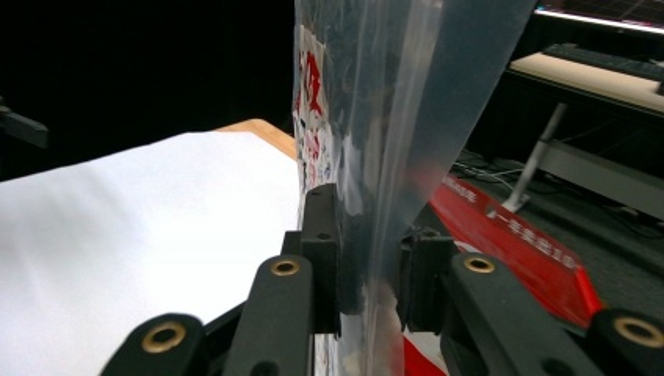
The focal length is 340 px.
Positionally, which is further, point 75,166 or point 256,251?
point 75,166

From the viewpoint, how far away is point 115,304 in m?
0.368

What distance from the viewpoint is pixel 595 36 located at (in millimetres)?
1400

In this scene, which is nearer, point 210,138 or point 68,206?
point 68,206

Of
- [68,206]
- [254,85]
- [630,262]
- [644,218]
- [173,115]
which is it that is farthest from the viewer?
[644,218]

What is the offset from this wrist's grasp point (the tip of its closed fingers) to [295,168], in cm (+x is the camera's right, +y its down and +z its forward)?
(-7.4, -4.6, 50.7)

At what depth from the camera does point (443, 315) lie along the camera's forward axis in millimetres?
77

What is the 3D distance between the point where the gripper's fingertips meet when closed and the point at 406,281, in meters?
0.035

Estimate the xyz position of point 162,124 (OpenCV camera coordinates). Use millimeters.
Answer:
(-485, -186, 972)

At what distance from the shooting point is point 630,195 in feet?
4.511

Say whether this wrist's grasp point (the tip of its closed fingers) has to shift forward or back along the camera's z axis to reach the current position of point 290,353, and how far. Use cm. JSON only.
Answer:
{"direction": "back", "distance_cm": 6.1}

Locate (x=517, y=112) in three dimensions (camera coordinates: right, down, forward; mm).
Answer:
(1052, -436, 1904)

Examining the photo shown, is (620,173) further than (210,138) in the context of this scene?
Yes

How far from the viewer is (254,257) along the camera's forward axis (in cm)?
44.1

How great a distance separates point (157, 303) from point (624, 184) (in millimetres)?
1714

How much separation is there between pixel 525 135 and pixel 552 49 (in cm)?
79.2

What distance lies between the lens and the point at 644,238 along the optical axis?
162.5 centimetres

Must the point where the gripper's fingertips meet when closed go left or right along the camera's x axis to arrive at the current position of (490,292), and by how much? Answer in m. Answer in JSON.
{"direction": "right", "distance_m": 0.021}

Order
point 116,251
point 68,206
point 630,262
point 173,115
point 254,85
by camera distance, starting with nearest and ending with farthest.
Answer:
1. point 116,251
2. point 68,206
3. point 173,115
4. point 254,85
5. point 630,262

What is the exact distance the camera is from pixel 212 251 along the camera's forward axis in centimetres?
44.2

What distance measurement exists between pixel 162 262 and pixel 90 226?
0.414 feet

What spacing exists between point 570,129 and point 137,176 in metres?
1.830

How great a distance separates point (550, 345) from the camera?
5.1 centimetres

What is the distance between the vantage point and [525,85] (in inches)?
38.46

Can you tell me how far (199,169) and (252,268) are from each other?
0.803ft

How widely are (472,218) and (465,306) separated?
0.541 ft

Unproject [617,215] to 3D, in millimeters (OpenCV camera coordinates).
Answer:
(1478, 134, 1736)
